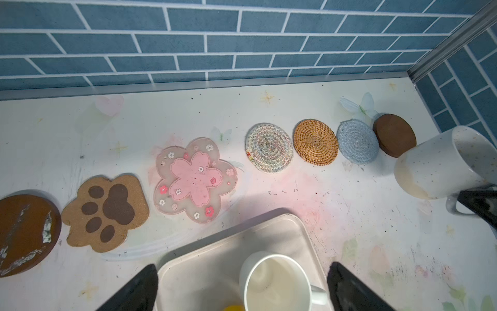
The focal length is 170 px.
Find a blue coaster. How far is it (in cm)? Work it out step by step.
Position in the image: (358, 140)
Endpoints: (350, 119), (364, 164)
Size in pixels = sqrt((364 - 350)^2 + (164 - 119)^2) = 47 px
Real size ≈ 10.9 cm
Distance = focal length * real size / size in pixels = 170 * 10.9 / 47 = 39.4 cm
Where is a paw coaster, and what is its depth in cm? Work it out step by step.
Position in the image: (107, 210)
Endpoints: (96, 177), (113, 248)
Size in pixels = sqrt((113 - 96)^2 + (248 - 177)^2) = 73 px
Real size ≈ 11.8 cm
Distance = focal length * real size / size in pixels = 170 * 11.8 / 73 = 27.5 cm
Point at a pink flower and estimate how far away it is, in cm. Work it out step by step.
Position in the image: (194, 180)
Endpoints: (171, 171), (219, 184)
Size in pixels = sqrt((219 - 171)^2 + (184 - 171)^2) = 50 px
Real size ≈ 9.3 cm
Distance = focal length * real size / size in pixels = 170 * 9.3 / 50 = 31.6 cm
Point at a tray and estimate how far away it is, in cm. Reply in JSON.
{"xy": [199, 277], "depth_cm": 28.6}
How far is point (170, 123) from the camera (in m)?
0.357
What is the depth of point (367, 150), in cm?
41.5
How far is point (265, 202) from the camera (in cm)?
34.3
